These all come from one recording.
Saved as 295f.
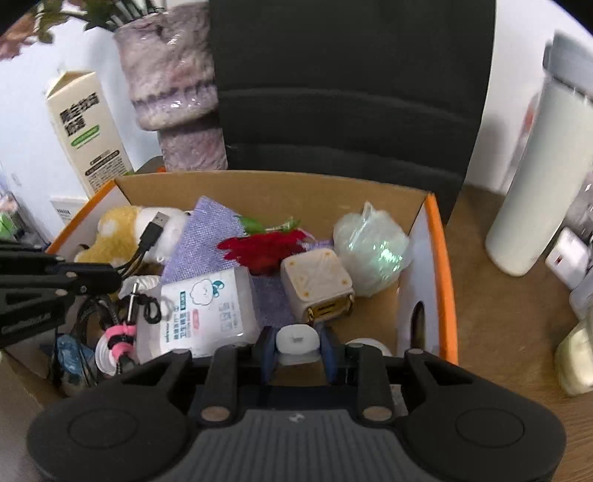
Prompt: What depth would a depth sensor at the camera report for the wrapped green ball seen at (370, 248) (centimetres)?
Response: 18.3 cm

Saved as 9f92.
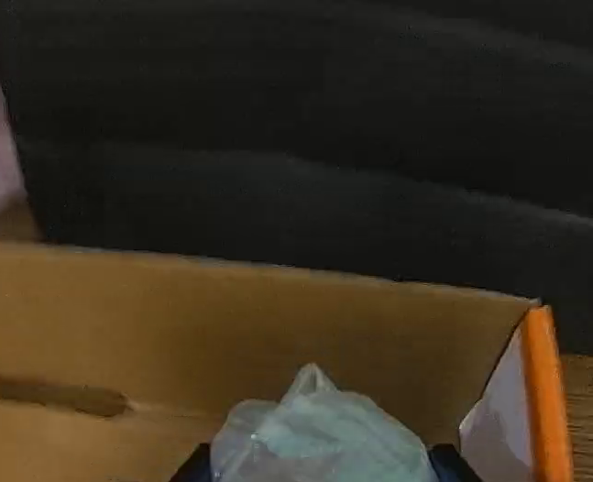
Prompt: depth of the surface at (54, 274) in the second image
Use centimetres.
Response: 20.0 cm

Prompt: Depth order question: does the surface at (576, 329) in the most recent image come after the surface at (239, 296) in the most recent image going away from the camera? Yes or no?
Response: yes

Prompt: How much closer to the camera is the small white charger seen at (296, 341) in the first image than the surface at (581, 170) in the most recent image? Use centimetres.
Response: 8.7 cm

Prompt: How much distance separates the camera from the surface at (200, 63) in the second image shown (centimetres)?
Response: 23.0 cm

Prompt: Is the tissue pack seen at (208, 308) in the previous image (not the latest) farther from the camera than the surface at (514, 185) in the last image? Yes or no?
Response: no

